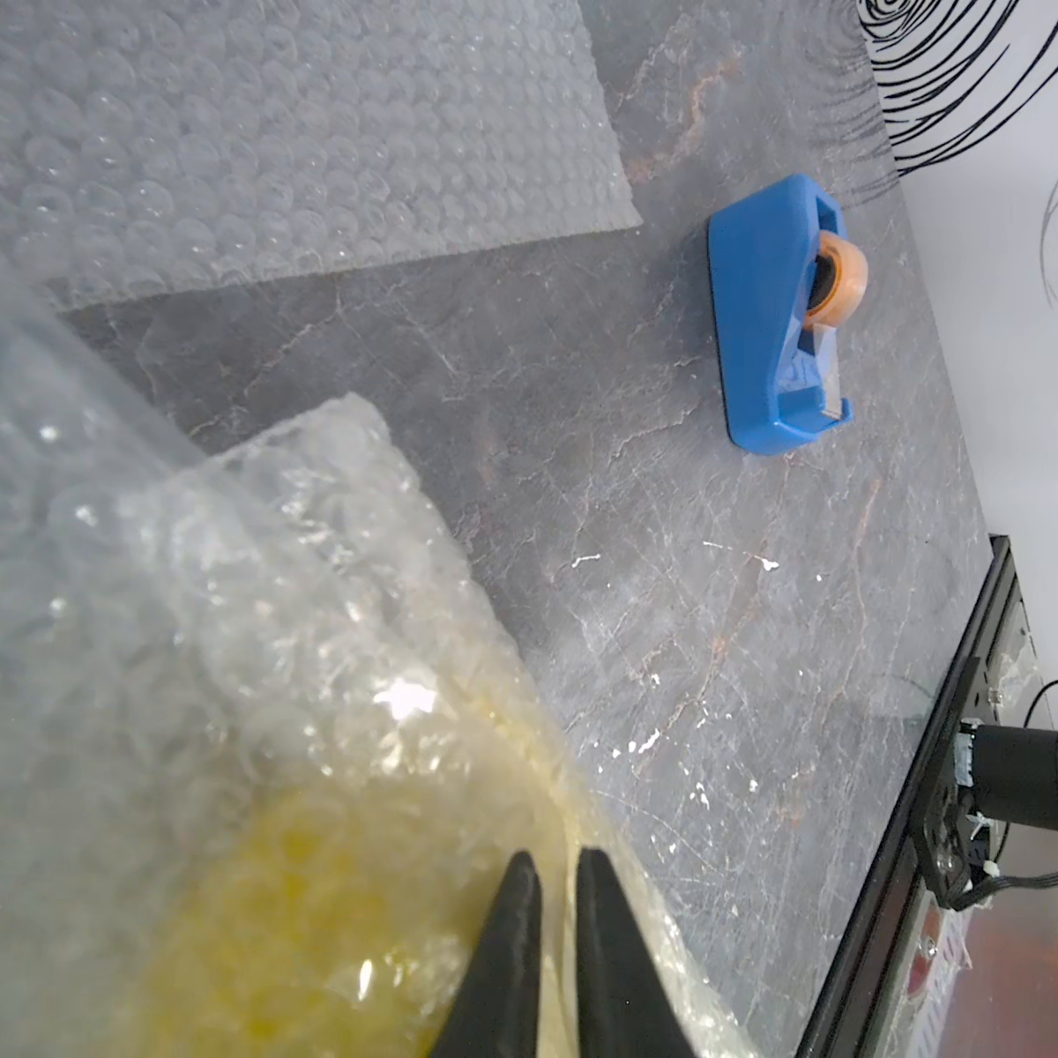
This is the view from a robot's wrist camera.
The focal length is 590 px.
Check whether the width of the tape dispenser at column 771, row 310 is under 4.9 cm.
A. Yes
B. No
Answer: B
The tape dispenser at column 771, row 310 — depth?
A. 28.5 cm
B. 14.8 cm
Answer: A
